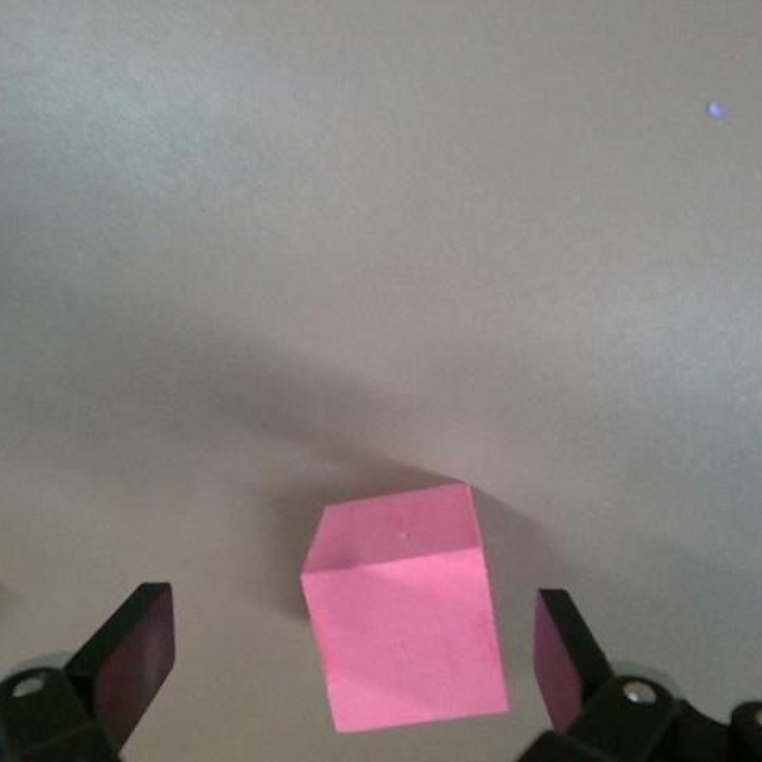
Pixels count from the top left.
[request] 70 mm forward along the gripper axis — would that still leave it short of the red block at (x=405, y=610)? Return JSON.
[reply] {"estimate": false}
